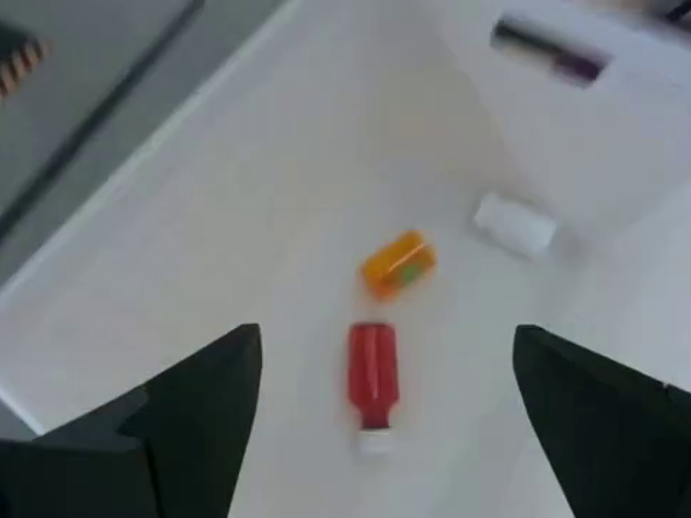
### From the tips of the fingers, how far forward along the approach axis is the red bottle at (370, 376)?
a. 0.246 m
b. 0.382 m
a. 0.246 m

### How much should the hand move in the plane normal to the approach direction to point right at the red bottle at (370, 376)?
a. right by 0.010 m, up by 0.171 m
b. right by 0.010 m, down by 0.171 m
b. right by 0.010 m, down by 0.171 m

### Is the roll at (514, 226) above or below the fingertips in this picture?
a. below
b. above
b. above

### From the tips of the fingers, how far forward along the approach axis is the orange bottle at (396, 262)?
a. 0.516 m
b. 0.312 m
b. 0.312 m

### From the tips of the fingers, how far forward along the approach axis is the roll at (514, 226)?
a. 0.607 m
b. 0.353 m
b. 0.353 m

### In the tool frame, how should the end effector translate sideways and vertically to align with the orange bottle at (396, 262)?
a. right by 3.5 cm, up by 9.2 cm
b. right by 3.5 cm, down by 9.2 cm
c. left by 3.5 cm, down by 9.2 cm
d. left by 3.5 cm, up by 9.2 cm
b. right by 3.5 cm, down by 9.2 cm

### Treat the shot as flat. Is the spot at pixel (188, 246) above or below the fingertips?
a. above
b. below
a. above

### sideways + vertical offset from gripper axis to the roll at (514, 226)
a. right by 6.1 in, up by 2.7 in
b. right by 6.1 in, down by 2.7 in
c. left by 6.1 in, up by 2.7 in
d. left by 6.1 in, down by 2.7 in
b. right by 6.1 in, down by 2.7 in

